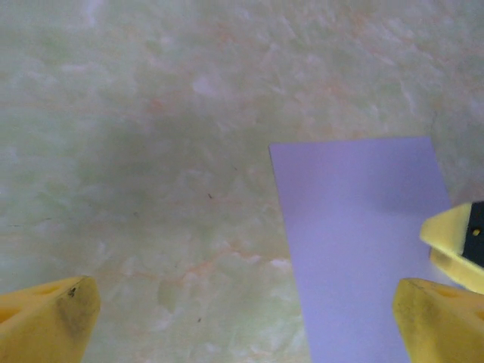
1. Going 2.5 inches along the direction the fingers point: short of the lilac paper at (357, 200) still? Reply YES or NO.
YES
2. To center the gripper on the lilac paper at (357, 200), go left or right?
right
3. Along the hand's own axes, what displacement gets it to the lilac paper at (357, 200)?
right by 3.9 inches / down by 2.8 inches / forward by 6.2 inches
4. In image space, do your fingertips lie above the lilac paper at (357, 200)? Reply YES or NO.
NO
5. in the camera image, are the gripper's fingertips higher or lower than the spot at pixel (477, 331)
higher
